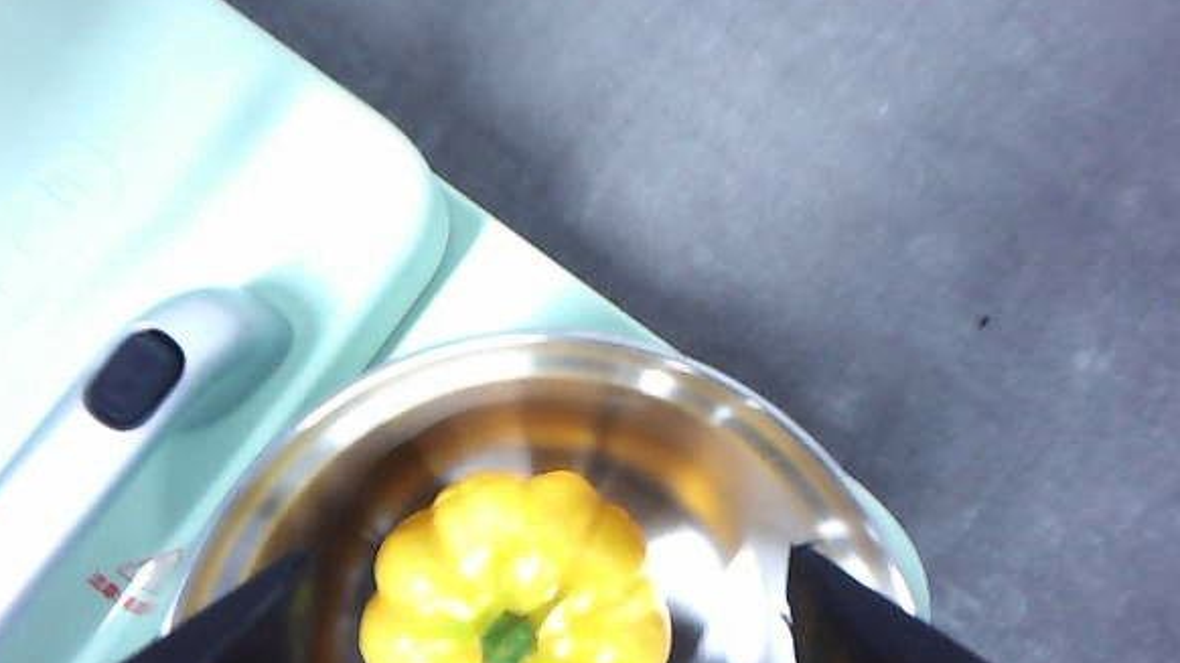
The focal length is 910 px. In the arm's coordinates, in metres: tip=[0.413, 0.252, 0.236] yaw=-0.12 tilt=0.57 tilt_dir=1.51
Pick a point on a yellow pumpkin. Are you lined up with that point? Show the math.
Yellow pumpkin: pixel (513, 633)
Spot straight below the gripper: (562, 565)
Gap right in the picture ≈ -0.011 m
Gap up in the picture ≈ -0.015 m
Picture right, in the arm's axes = (cos(yaw), sin(yaw)) = (cos(-0.12), sin(-0.12)) = (0.993, -0.120)
Picture up, in the arm's axes = (-sin(yaw), cos(yaw)) = (0.120, 0.993)
Move = gap right · picture right + gap up · picture up = -0.011 · (0.993, -0.120) + (-0.015) · (0.120, 0.993) = (-0.013, -0.014) m
Goal = tip + move = (0.413, 0.252) + (-0.013, -0.014) = (0.400, 0.238) m
Distance to move = √((-0.013)² + (-0.014)²) = 0.019 m
Lined up (within 0.02 m)? 0.019 < 0.02, so yes
